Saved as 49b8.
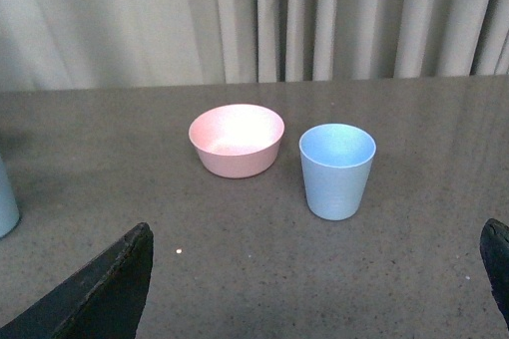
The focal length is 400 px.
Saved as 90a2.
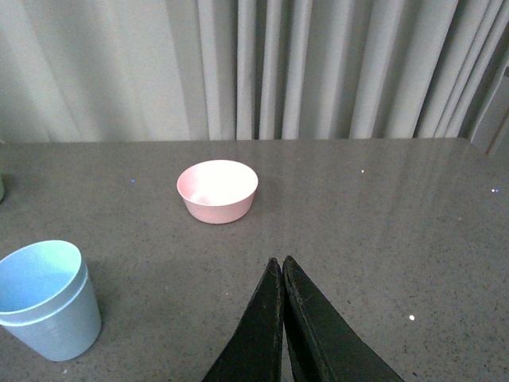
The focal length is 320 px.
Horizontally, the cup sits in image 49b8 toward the right.
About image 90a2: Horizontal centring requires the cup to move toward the right.
